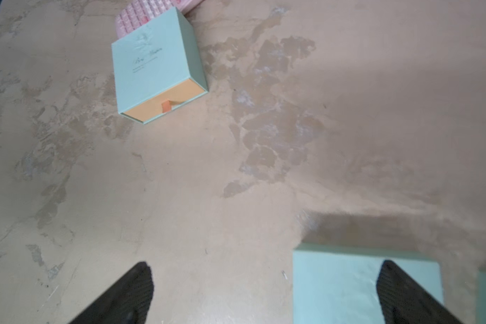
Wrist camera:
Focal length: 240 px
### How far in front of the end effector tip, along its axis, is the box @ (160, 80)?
~192 millimetres.

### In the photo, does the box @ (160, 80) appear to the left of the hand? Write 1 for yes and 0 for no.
1

